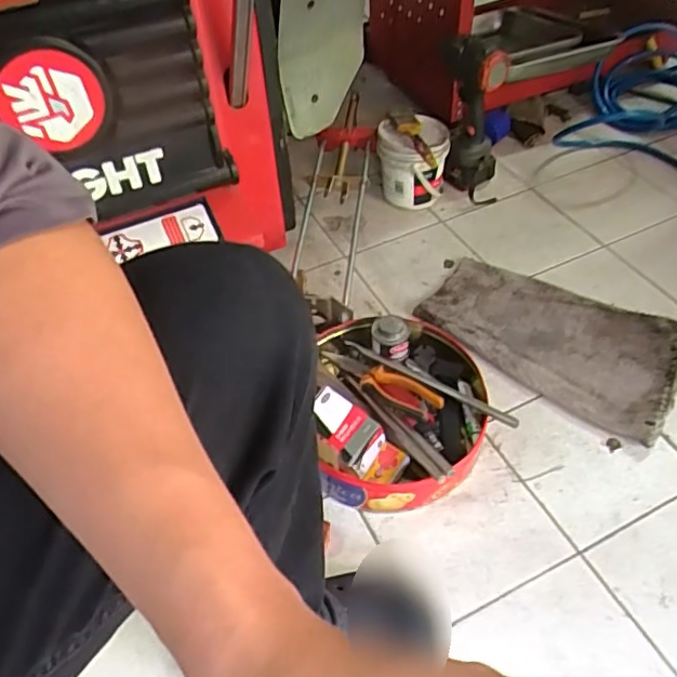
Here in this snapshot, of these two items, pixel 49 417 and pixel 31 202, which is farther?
pixel 31 202

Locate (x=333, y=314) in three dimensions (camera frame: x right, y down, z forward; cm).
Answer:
(-0.7, -3.4, 87.2)

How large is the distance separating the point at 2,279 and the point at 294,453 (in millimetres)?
216

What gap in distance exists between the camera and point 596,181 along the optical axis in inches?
46.98

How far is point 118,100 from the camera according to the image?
0.639m

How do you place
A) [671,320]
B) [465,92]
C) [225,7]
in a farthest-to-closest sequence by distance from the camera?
[465,92] → [671,320] → [225,7]

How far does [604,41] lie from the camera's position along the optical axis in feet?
4.032

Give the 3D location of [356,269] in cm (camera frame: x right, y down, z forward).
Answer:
(3.0, -11.4, 102.4)

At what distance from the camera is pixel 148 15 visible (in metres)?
0.596

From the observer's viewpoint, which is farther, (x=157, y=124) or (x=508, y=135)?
(x=508, y=135)

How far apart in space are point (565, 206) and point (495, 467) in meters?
0.598

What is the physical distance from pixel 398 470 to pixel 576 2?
1630mm

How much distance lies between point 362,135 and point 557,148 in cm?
43.2

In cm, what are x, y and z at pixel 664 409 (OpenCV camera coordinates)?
(42.4, 9.2, 80.3)

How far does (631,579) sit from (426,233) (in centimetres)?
65.0

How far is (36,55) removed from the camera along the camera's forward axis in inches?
22.65

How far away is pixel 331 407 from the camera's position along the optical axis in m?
0.742

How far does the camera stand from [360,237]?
43.32 inches

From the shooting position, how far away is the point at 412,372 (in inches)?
32.51

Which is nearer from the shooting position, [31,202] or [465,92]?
[31,202]

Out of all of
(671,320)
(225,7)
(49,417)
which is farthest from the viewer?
(671,320)

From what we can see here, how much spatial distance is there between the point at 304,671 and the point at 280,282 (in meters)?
0.224

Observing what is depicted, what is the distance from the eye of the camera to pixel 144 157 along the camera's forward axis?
2.255ft
